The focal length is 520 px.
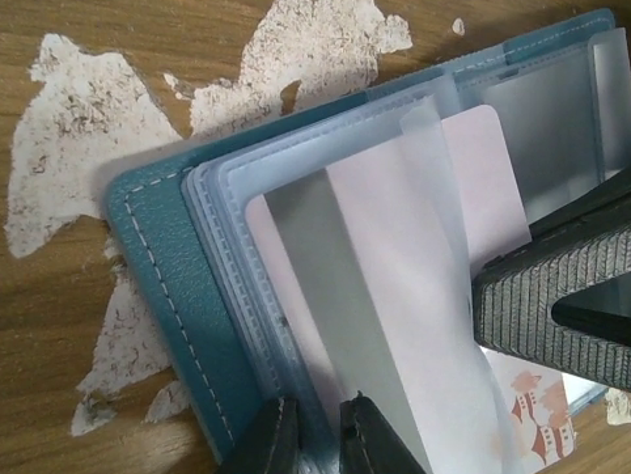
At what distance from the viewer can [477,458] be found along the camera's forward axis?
11.3 cm

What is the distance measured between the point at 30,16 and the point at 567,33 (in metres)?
0.128

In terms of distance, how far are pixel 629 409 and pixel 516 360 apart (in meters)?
0.107

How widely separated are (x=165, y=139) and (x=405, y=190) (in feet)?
0.149

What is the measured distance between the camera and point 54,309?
78 millimetres

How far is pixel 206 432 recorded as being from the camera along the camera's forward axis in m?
0.089

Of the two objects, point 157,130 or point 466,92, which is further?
point 466,92

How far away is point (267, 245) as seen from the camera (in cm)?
8.9

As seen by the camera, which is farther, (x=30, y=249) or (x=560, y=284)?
(x=560, y=284)

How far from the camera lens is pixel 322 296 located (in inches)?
3.68

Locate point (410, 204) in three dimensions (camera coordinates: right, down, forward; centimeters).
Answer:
(1.9, -0.6, 10.1)

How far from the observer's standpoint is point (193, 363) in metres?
0.087

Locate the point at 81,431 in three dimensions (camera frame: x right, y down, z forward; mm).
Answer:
(-37, 31, 80)

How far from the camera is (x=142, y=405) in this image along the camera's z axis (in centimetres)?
8.5

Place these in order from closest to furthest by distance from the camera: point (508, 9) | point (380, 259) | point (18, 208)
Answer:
point (18, 208) → point (380, 259) → point (508, 9)

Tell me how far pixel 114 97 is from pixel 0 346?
0.042m

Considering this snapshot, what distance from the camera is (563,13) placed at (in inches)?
6.34

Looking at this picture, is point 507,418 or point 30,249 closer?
point 30,249

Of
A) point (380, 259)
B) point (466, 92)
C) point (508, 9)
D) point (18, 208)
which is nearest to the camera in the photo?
point (18, 208)

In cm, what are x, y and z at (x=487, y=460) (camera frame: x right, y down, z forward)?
(3.9, 5.1, 11.5)

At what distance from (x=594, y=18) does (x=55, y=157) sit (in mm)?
142

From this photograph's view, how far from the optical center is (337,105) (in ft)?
0.339

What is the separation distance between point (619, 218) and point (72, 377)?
10.1cm
